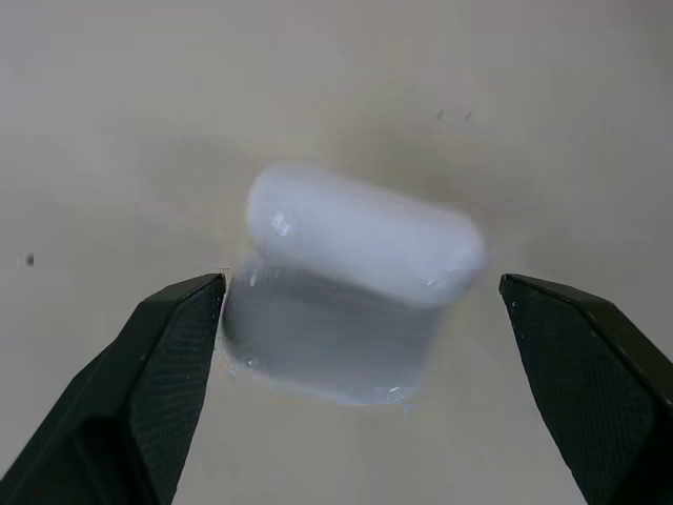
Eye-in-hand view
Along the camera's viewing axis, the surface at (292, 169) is 9.4 centimeters out.
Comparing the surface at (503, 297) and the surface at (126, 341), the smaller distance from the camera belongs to the surface at (126, 341).
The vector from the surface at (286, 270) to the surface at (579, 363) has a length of 5.8 centimeters.
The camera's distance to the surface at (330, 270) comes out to 8.4 centimeters.
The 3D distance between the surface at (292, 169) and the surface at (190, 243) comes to 3.6 centimeters.
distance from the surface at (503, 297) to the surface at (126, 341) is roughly 7.7 centimeters
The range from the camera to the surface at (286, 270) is 8.7 centimeters.
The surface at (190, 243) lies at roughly 10.9 centimeters from the camera.
